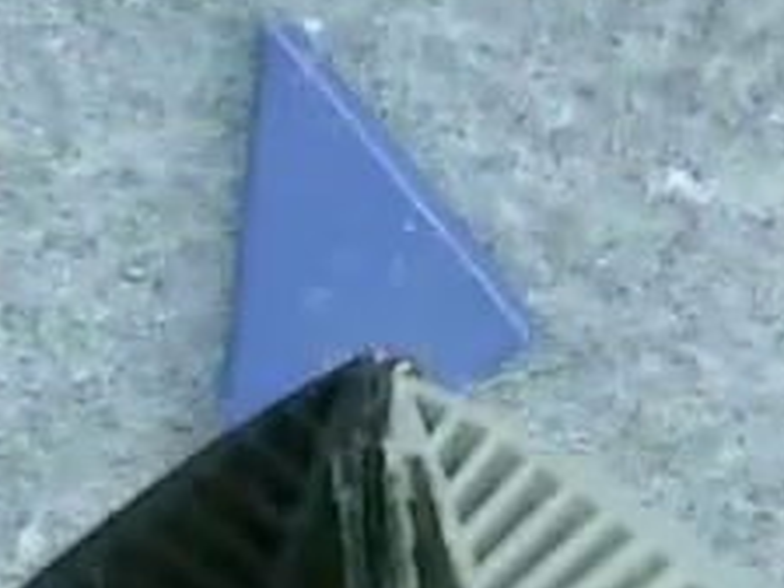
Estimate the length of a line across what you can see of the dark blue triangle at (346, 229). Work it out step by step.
Actual size ≈ 2.7 cm
Edges: (241, 219), (478, 242)
Size in the image = √((478 - 241)² + (242 - 219)²) = 238 px
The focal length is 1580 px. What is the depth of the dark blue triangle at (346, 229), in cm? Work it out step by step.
Distance = focal length × actual size / size in the image = 1580 × 2.7 / 238 = 17.9 cm
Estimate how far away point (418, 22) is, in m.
0.170
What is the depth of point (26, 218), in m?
0.178
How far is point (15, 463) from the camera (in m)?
0.189
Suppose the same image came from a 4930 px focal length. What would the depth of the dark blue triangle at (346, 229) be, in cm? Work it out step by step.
Distance = focal length × actual size / size in the image = 4930 × 2.7 / 238 = 55.9 cm
